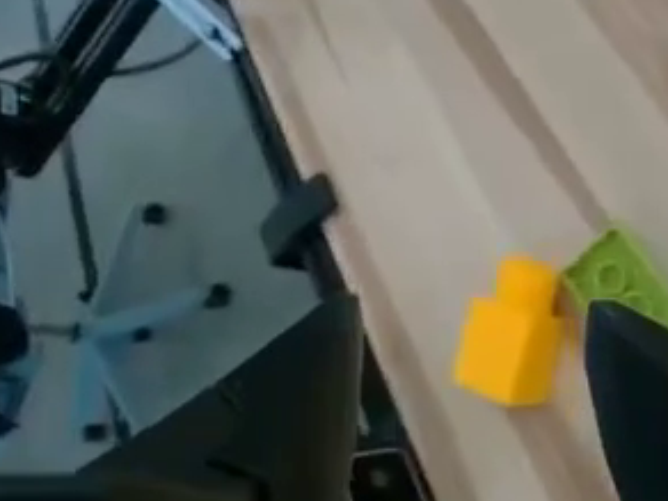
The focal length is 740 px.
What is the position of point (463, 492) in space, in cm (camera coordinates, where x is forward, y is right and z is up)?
(34.1, 5.9, -11.0)

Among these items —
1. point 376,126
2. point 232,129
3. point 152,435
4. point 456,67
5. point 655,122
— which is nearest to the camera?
point 152,435

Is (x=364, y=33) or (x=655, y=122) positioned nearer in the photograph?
(x=655, y=122)

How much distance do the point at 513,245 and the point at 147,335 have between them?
184.3 cm

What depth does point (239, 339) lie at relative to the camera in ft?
5.907

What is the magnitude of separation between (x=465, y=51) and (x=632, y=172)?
0.378 feet

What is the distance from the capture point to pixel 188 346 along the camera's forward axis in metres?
1.936

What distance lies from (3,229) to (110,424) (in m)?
0.728

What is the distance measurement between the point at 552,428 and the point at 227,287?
1.583 metres

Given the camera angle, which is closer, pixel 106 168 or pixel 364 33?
pixel 364 33

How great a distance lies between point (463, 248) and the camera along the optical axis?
356 millimetres

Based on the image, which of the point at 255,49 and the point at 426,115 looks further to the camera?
the point at 255,49

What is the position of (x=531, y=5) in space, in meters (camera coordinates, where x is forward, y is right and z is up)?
(0.344, 0.095, 0.118)

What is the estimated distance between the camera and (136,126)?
2.305m

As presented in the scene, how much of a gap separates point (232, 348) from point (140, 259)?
0.499 meters

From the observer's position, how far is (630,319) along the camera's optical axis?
96 mm

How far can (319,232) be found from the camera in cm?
43.0

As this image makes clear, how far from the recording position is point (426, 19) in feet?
1.285

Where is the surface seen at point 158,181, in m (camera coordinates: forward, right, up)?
(2.155, -0.491, 0.197)

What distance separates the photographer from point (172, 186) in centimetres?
210.5

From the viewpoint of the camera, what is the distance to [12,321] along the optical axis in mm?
1462

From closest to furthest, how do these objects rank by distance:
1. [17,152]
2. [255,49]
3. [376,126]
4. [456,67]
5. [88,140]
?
[456,67] → [376,126] → [255,49] → [17,152] → [88,140]

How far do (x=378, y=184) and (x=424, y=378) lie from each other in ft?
0.350
